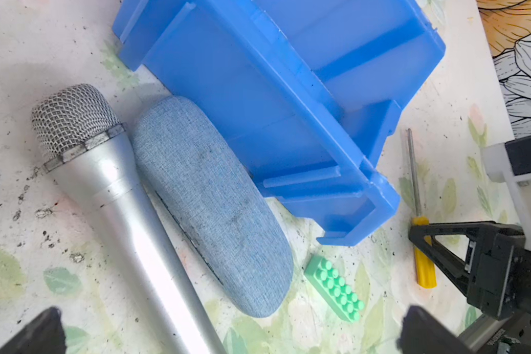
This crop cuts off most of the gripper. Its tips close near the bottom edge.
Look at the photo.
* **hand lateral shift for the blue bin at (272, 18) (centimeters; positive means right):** 3.8
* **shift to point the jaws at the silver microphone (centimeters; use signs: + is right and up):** (-8.2, 0.9)
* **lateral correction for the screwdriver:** right
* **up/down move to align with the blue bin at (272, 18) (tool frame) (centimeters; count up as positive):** 3.4
